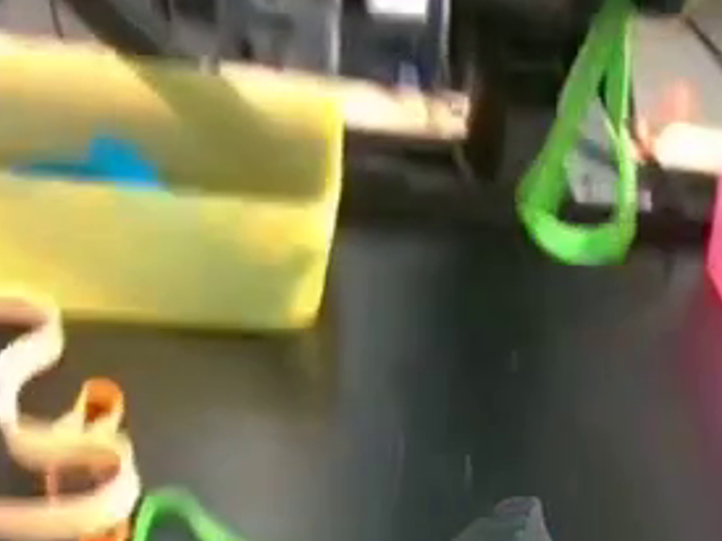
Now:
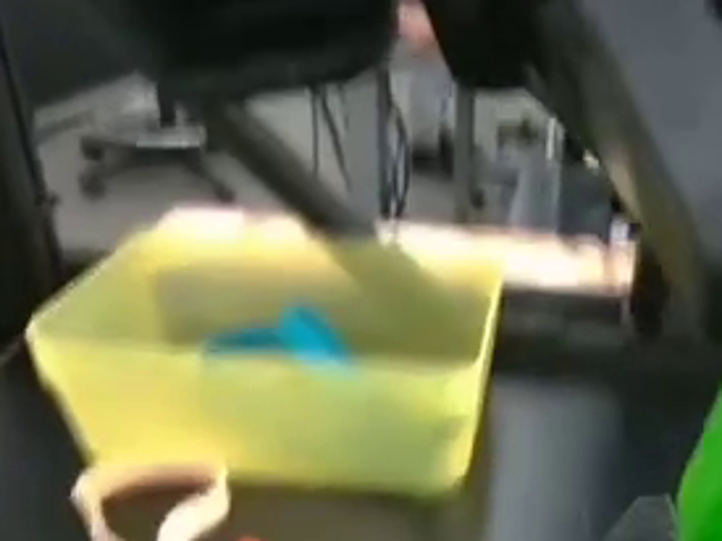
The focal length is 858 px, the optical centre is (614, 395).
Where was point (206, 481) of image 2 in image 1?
[37, 318]
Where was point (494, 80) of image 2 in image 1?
moved
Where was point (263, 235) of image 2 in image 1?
[58, 52]
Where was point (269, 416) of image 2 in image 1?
[101, 248]
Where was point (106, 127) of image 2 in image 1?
out of view
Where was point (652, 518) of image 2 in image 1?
on the gripper
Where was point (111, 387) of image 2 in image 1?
out of view
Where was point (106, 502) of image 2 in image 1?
out of view
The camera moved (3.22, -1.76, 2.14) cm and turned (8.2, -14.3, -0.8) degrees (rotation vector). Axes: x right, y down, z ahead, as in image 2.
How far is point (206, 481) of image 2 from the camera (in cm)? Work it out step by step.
In image 1: (37, 318)
Lens distortion: too large to triangulate
Depth: about 36.7 cm
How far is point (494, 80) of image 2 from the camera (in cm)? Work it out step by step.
In image 1: it moved, so can't triangulate
Depth: about 12.7 cm
